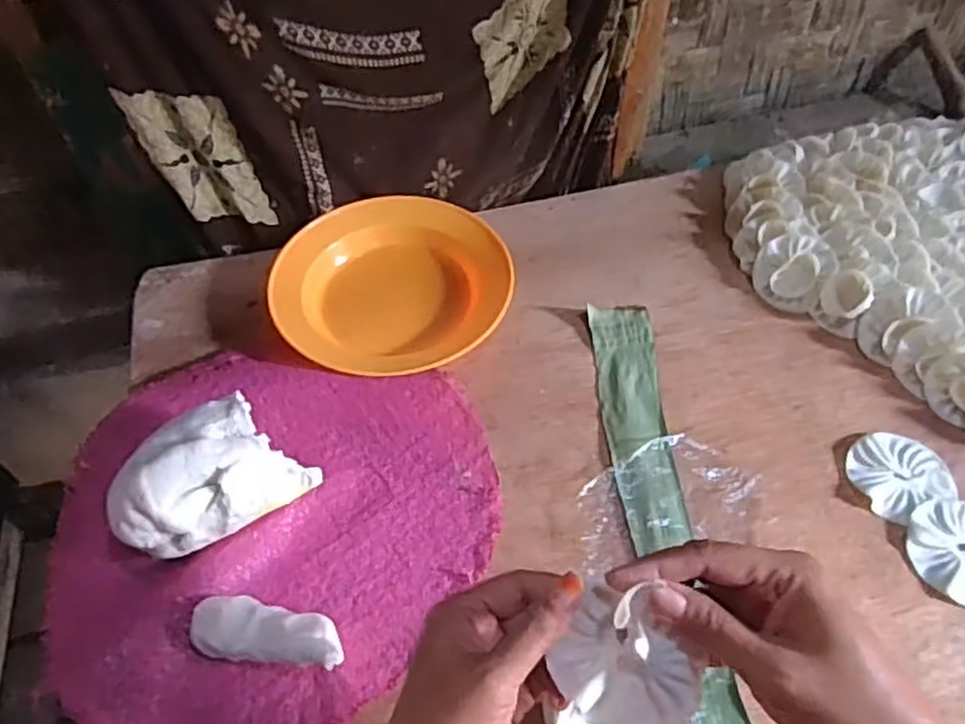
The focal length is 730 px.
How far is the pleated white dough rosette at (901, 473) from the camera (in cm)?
58.6
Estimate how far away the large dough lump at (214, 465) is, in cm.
54.7
